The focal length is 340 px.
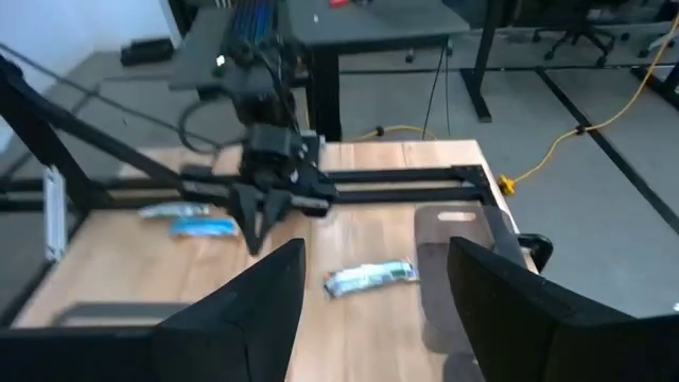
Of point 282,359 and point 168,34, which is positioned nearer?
point 282,359

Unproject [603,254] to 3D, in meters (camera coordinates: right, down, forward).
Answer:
(1.207, 0.288, 1.590)

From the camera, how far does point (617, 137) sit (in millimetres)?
2224

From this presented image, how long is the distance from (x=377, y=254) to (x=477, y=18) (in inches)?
131.25

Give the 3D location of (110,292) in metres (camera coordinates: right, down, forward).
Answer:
(-0.364, 0.156, 0.531)

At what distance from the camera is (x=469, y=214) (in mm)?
610

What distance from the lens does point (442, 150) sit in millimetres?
745

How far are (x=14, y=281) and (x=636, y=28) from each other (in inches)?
187.50

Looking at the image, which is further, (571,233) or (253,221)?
(571,233)

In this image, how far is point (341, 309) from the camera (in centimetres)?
49.7

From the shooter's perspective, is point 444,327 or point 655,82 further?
point 655,82

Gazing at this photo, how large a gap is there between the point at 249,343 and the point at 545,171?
230.6cm

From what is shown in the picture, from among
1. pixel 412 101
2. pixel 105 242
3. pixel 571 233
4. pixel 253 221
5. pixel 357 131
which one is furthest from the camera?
pixel 412 101

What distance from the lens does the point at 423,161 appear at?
0.72 metres

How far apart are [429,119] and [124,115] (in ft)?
7.36

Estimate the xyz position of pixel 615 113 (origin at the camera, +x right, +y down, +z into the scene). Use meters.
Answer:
(1.935, -0.567, 2.428)

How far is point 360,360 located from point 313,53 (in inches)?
28.36

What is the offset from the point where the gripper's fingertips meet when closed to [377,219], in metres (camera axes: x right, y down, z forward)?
(0.048, 0.029, 0.512)

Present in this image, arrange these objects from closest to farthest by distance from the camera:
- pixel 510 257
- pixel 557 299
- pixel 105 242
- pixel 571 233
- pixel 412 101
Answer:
pixel 557 299, pixel 510 257, pixel 105 242, pixel 571 233, pixel 412 101

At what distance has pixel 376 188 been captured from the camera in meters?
0.67

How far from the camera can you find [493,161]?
2.10 m

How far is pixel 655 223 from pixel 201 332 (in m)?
2.29

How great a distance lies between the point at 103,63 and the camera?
331.4cm

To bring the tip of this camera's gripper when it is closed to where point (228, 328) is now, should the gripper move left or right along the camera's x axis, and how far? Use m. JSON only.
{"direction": "left", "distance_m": 0.029}

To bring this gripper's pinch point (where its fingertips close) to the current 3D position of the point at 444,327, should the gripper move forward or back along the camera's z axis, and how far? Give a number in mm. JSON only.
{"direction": "forward", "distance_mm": 363}

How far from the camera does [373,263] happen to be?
0.54m

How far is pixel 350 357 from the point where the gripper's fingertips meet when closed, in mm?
392
